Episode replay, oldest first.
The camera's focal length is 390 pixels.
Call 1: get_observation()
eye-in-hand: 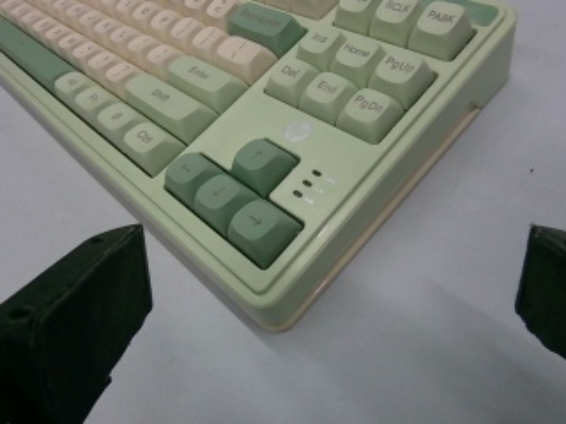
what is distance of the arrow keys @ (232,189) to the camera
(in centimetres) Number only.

13.0

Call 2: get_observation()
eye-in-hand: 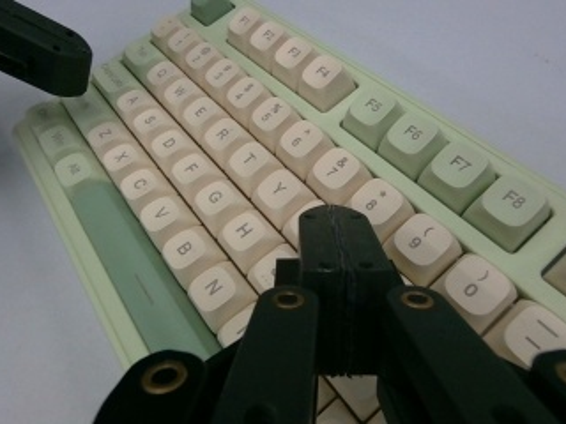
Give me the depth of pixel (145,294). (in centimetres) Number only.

12.6

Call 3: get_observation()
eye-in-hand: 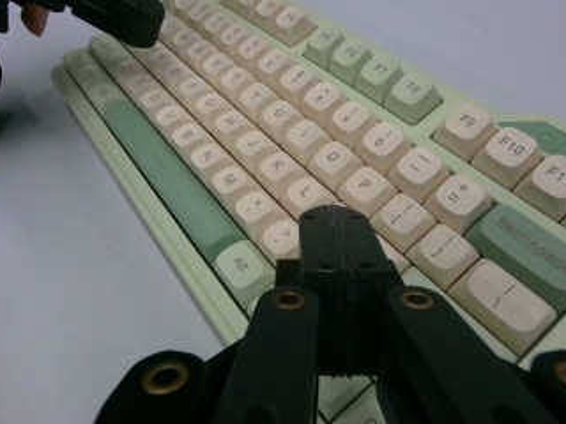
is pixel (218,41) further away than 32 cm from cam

Nope

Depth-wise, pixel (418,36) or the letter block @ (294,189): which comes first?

letter block @ (294,189)

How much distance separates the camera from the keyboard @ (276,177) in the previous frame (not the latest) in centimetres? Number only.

13.9

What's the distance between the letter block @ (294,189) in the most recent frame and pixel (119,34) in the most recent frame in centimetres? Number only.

11.8

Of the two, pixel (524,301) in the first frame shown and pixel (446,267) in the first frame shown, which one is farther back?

pixel (446,267) in the first frame shown

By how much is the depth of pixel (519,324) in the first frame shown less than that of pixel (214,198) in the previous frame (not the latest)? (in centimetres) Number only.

2.9

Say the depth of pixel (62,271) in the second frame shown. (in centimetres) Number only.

17.4

